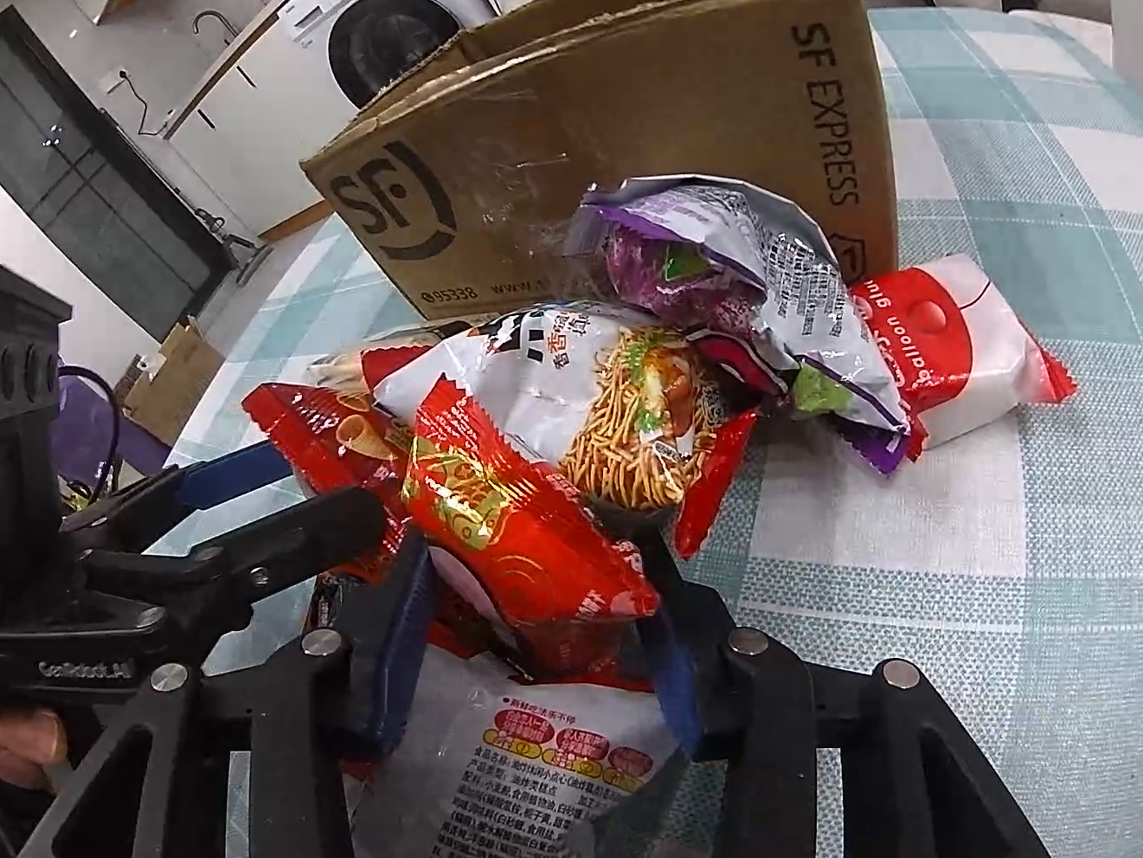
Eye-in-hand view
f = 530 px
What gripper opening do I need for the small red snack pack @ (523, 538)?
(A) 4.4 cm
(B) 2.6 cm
B
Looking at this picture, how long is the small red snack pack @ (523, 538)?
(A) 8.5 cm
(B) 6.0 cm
B
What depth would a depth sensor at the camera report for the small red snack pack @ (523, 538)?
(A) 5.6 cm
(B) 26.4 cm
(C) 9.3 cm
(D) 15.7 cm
C
